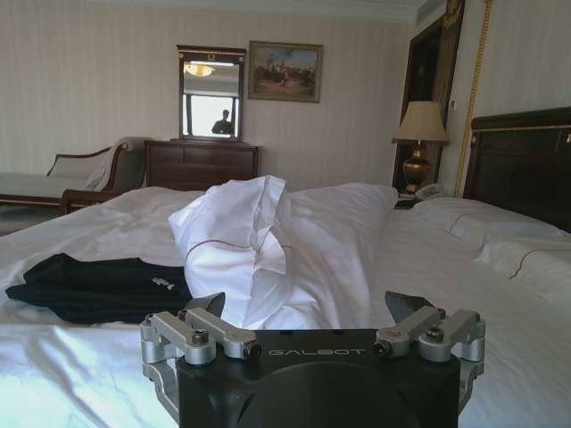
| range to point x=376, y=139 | 398.6 centimeters. |
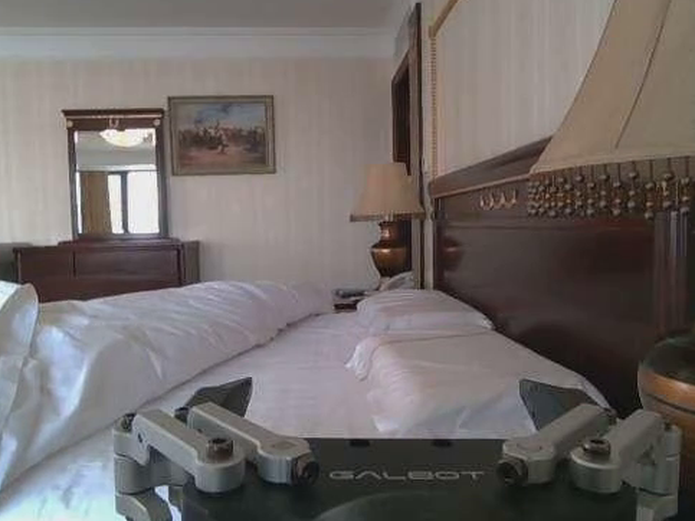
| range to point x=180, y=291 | 175.3 centimeters. |
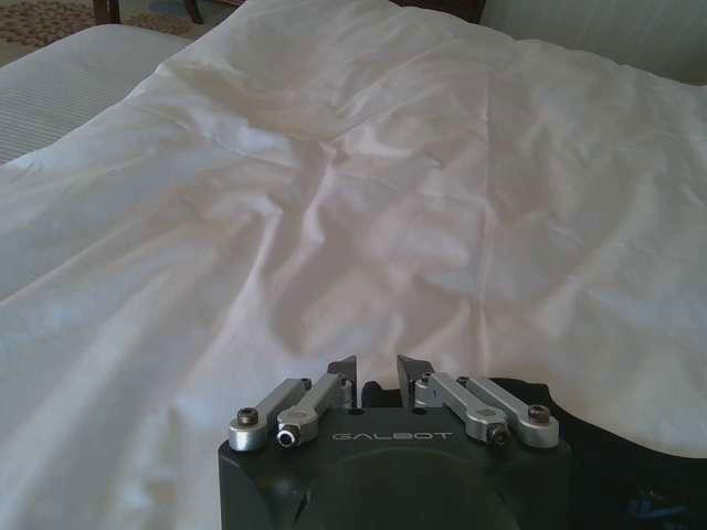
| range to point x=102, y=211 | 38.3 centimeters. |
